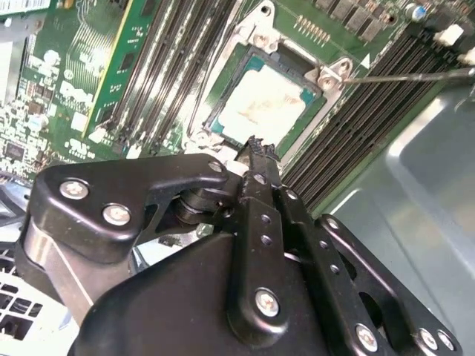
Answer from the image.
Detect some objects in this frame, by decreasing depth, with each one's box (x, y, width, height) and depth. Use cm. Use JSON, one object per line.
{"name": "black memory slot", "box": [284, 27, 172, 184], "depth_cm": 19.4}
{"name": "green motherboard", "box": [0, 0, 443, 180], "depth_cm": 17.5}
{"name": "black memory slot", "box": [152, 0, 83, 147], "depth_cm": 16.5}
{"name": "black memory slot", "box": [128, 0, 66, 131], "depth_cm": 16.4}
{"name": "black memory slot", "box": [143, 0, 71, 135], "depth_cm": 16.0}

